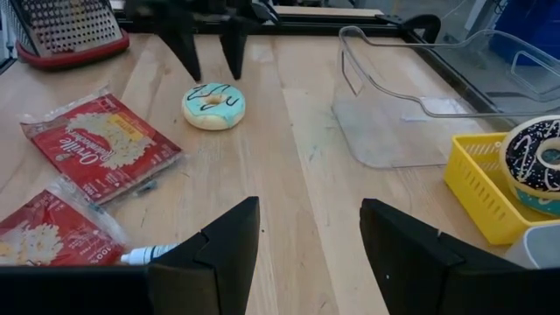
(1) What's the depth to pixel (268, 62)?
Solution: 20.0 inches
(2) What's the distance from my viewpoint to pixel (259, 50)?
Solution: 21.2 inches
(3) Estimate the true distance between pixel (100, 87) and pixel (5, 206).
Solution: 8.4 inches
(4) Is distance camera to pixel (215, 251) smaller than 4.5 inches? Reply YES or NO.
Solution: YES
